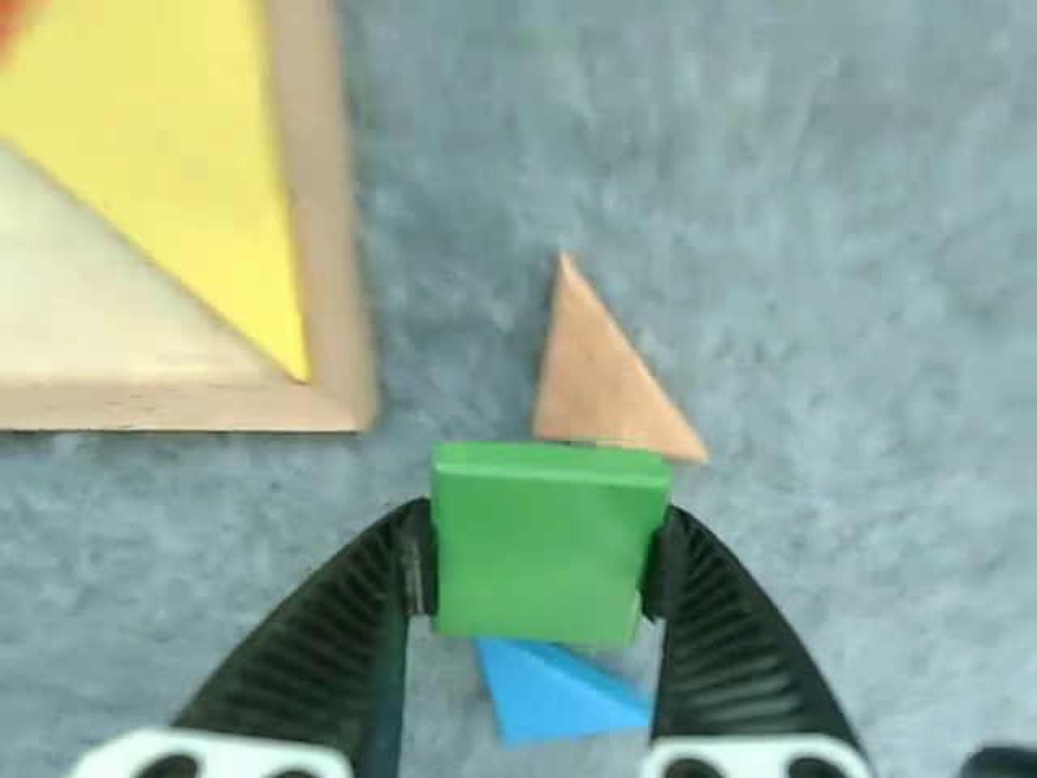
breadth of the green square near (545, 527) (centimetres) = 3
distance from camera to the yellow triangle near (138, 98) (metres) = 0.12
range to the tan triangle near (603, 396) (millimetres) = 134
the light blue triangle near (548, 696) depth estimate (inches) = 6
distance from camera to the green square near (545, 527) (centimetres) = 12
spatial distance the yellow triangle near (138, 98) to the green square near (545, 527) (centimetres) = 9
